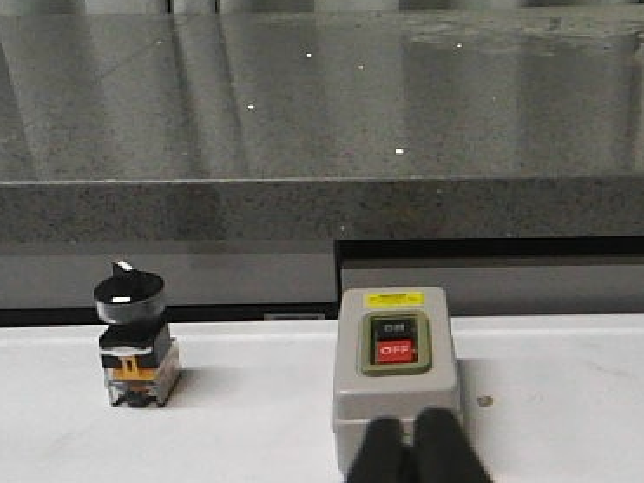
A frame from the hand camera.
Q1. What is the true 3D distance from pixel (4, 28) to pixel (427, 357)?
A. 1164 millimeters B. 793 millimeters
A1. B.

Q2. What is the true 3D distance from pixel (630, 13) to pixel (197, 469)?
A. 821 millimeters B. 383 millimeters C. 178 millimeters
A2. A.

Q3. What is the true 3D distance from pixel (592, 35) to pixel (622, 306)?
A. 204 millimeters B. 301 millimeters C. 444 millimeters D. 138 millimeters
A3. C.

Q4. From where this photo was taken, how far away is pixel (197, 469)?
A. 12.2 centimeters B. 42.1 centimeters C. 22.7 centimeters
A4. B.

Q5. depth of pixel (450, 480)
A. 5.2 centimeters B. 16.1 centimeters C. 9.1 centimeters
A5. C.

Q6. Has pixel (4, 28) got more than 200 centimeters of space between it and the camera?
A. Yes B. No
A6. B.

